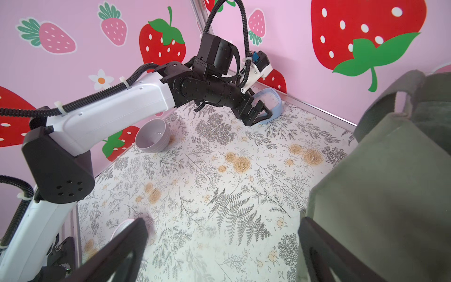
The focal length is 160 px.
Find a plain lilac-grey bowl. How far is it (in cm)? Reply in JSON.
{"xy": [154, 133], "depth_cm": 55.7}
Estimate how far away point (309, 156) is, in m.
0.39
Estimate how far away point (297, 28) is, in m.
0.37
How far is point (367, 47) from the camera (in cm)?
29.4
